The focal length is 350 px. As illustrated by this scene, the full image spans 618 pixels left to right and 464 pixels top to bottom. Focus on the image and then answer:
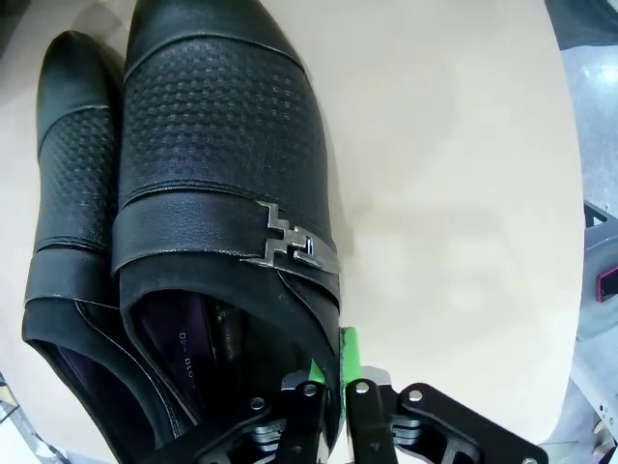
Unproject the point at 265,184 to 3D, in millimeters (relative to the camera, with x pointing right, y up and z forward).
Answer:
(-15, 20, 118)

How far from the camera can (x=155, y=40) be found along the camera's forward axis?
130mm

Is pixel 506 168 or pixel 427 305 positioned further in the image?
pixel 427 305

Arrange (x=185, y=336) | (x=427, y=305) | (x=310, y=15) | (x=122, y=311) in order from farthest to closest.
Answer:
(x=427, y=305) → (x=310, y=15) → (x=185, y=336) → (x=122, y=311)

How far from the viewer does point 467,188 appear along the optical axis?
0.17m

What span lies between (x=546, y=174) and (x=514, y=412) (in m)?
0.17

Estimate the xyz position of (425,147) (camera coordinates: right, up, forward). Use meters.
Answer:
(0.061, 0.049, 0.170)

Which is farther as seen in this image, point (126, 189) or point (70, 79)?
point (70, 79)

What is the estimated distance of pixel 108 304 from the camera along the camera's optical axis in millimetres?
125

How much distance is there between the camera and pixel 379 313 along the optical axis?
198 millimetres

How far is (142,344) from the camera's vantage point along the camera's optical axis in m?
0.12

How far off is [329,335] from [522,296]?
0.14 metres

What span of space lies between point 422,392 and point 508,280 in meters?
0.12

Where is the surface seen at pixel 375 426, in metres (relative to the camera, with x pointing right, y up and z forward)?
(0.017, -0.047, 0.080)

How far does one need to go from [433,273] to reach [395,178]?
57mm

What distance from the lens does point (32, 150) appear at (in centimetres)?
20.3

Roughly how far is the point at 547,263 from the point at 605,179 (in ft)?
3.90

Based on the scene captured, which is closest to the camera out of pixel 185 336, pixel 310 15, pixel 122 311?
pixel 122 311

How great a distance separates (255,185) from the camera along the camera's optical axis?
4.55 inches

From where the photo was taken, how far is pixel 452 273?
7.30 inches

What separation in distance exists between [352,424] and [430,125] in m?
0.15

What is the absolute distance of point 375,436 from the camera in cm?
7.6

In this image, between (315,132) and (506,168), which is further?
(506,168)
